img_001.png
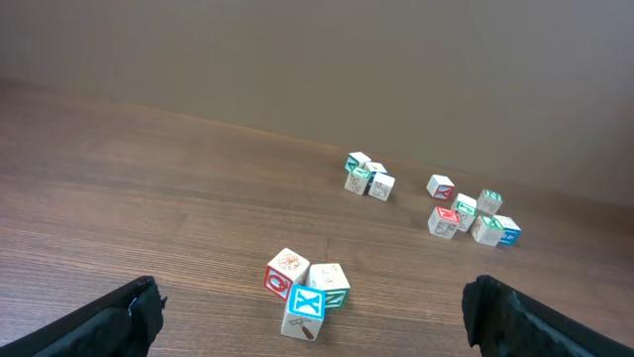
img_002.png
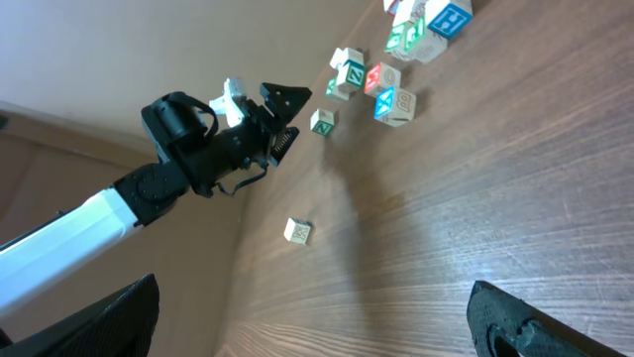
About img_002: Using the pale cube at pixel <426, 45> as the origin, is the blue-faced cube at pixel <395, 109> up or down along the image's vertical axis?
Down.

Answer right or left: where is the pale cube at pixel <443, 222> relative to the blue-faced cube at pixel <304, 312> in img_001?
Right.

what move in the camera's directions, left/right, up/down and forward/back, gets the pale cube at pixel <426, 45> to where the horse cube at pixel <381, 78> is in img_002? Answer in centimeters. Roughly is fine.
3 cm left, 2 cm down, 5 cm forward.

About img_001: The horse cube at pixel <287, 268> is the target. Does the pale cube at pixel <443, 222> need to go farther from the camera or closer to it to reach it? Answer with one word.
Closer.

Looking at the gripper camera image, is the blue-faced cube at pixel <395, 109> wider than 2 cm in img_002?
Yep.

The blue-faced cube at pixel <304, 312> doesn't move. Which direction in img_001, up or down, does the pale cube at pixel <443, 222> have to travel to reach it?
Down.

